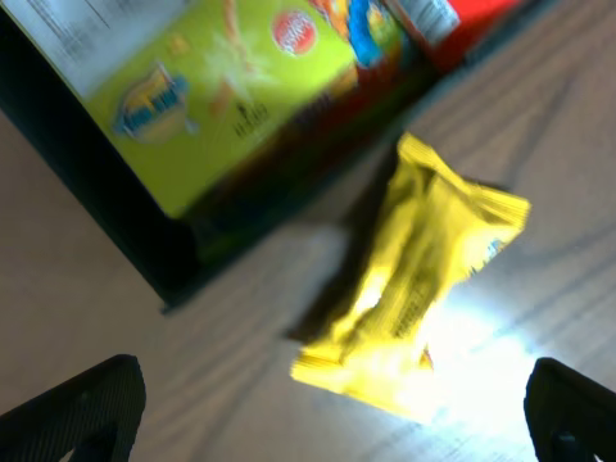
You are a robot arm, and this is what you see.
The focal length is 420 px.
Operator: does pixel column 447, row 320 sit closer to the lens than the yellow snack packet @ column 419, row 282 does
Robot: nope
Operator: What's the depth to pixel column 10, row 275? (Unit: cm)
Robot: It's about 21.6 centimeters away.
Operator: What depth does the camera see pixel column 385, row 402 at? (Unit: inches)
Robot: It's 7.5 inches away.
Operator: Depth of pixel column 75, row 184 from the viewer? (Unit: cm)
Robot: Depth: 12.9 centimeters.
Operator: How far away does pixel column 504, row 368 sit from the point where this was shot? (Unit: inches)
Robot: Approximately 8.1 inches.
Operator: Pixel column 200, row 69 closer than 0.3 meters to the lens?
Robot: yep
